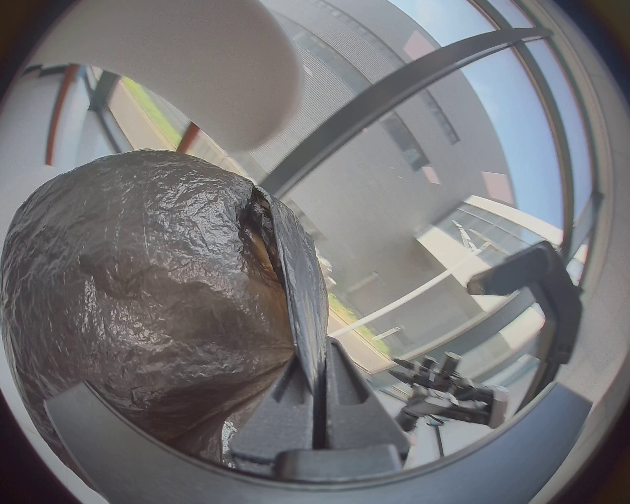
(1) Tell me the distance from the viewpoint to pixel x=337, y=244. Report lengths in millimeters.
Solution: 735 millimeters
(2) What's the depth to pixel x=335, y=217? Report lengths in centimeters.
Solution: 67.8 centimeters
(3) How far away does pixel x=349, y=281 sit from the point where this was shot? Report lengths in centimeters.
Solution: 84.1 centimeters
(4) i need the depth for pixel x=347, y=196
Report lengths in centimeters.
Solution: 65.2 centimeters
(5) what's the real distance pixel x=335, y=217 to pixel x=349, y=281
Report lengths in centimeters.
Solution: 34.5 centimeters
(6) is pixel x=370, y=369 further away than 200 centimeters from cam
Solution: no
